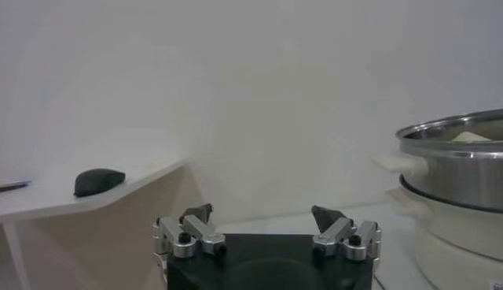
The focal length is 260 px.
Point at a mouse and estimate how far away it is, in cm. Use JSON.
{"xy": [97, 180], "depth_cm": 47.5}
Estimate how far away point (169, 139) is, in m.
0.74
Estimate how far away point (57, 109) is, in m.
0.79
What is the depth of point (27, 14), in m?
0.74
